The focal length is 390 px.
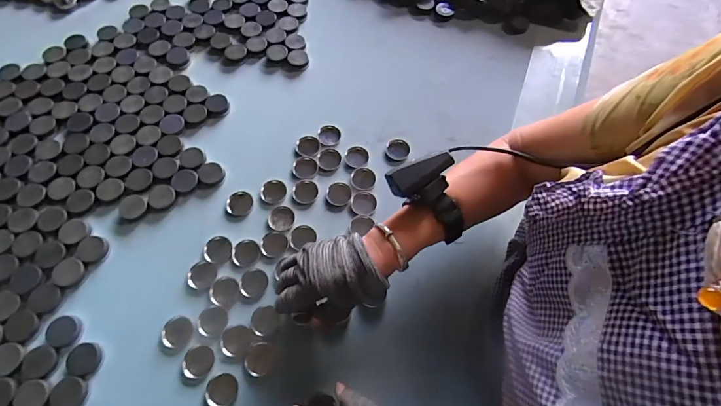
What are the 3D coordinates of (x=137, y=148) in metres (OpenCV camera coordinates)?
(-0.307, -0.075, 0.530)

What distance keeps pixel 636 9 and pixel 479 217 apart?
1.820 metres

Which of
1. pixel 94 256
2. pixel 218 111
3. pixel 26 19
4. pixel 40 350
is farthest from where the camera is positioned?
pixel 26 19

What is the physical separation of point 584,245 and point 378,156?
32.2 centimetres

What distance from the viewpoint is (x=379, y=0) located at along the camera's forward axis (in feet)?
2.258

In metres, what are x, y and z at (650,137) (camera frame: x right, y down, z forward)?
(0.202, -0.046, 0.270)

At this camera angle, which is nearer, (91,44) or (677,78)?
(677,78)

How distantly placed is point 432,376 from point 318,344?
0.136 metres

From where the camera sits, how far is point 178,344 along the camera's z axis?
1.410 feet

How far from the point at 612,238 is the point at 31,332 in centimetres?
57.3

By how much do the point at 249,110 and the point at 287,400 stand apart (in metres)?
0.391

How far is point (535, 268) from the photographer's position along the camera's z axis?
1.050 ft

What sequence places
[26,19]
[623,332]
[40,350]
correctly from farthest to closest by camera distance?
[26,19] > [40,350] > [623,332]

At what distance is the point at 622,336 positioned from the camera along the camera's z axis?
0.755ft

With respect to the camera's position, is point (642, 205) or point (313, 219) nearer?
point (642, 205)

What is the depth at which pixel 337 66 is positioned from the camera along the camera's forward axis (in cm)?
62.3

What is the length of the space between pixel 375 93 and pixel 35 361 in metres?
0.537

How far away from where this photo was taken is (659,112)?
0.877 feet

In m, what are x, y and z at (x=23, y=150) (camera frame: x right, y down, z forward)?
(-0.458, -0.072, 0.525)

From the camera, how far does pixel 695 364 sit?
194mm

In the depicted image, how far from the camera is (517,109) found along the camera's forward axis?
59.0 cm

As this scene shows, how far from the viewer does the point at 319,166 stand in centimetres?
53.4

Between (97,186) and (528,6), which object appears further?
(528,6)
